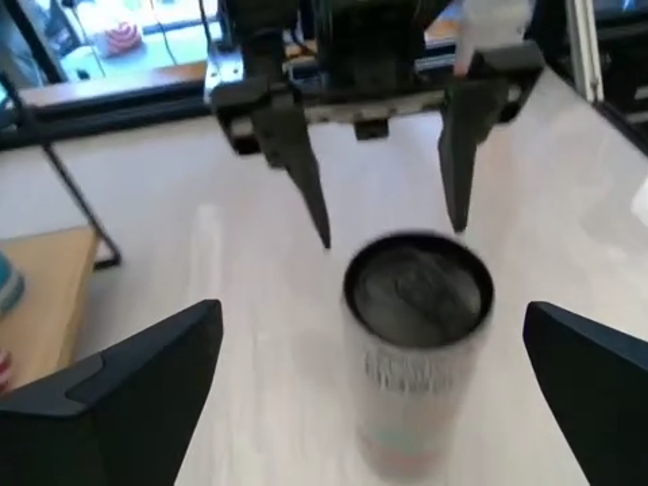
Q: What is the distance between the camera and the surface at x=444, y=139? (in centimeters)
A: Looks like 25.1 cm.
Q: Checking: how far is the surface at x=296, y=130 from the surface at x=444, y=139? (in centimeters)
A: Looks like 8.5 cm.
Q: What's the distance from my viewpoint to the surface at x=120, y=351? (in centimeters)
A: Close to 7.7 cm.
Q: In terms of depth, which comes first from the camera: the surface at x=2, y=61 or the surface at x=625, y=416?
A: Should be the surface at x=625, y=416.
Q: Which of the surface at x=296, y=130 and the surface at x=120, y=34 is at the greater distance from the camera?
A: The surface at x=120, y=34, it's more distant.
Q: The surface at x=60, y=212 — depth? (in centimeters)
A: The depth is 45.2 cm.
